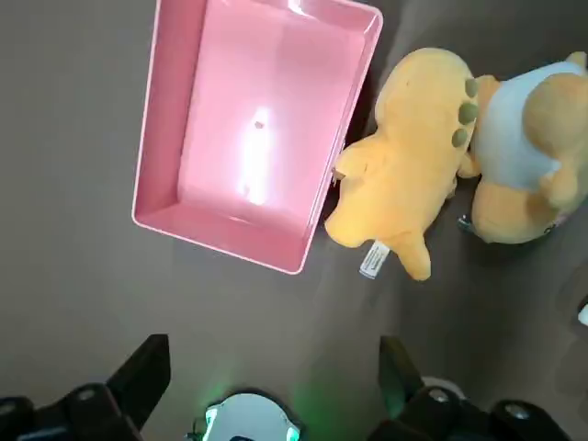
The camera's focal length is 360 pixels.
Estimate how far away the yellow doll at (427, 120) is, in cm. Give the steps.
True size ≈ 22.4 cm
Edges: (374, 239), (457, 56)
Size in pixels = sqrt((457 - 374)^2 + (239 - 56)^2) = 201 px
Distance = focal length * true size / size in pixels = 360 * 22.4 / 201 = 40.1 cm
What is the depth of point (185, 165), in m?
0.549
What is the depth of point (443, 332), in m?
0.582
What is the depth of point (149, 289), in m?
0.631
